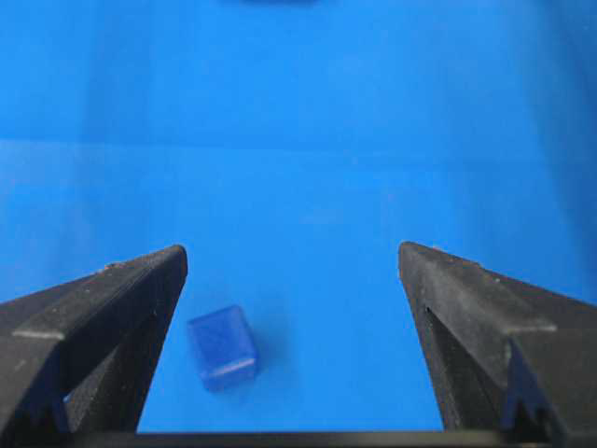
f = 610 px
**Question:** Depth of the surface at column 173, row 257 from the viewer? A rough figure will do.
**Answer:** The surface at column 173, row 257 sits 6 in from the camera.

**Question:** For this photo, is the surface at column 168, row 272 or the surface at column 283, row 191 closer to the camera?
**Answer:** Comparing the surface at column 168, row 272 with the surface at column 283, row 191, the nearer to the camera is the surface at column 168, row 272.

**Question:** How far from the surface at column 494, row 407 is the surface at column 174, row 114? A rough figure will do.
**Answer:** The real-world distance between the surface at column 174, row 114 and the surface at column 494, row 407 is approximately 18 in.

**Question:** Figure out whether the surface at column 174, row 114 or the surface at column 494, row 407 is nearer the camera.
**Answer:** Between the surface at column 174, row 114 and the surface at column 494, row 407, the nearer to the camera turns out to be the surface at column 494, row 407.

**Question:** So how far away from us is the surface at column 175, row 400 in this picture? A rough figure will do.
**Answer:** The camera depth at the surface at column 175, row 400 is 16 in.

**Question:** Please report the distance between the lens and the surface at column 473, row 150. A rough figure will do.
**Answer:** The surface at column 473, row 150 sits 21 in from the camera.

